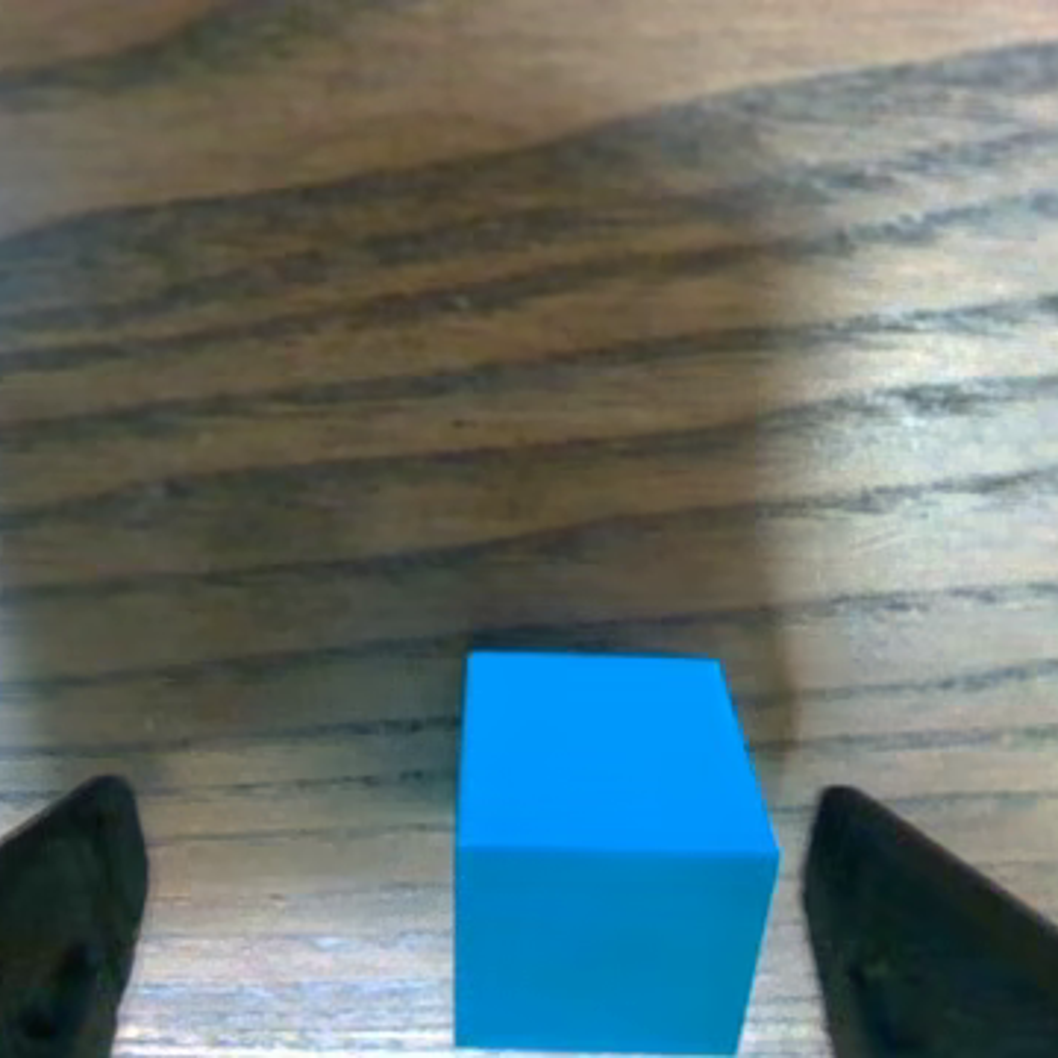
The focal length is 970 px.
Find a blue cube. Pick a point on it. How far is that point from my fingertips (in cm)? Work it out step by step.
Where the fingertips would meet: pixel (471, 835), depth ≈ 9.9 cm
Blue cube: pixel (612, 841), depth ≈ 7.2 cm
Forward = object depth - fingertip depth = 7.2 - 9.9 = -2.7 cm
Right of the fingertips ≈ 1.0 cm
Down from the fingertips ≈ -0.8 cm
Distance = √(forward² + right² + down²) = √((-2.7)² + 1.0² + (-0.8)²) = 3.0 cm
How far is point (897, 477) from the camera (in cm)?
8.6
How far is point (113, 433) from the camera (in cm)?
8.6
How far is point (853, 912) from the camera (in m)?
0.095
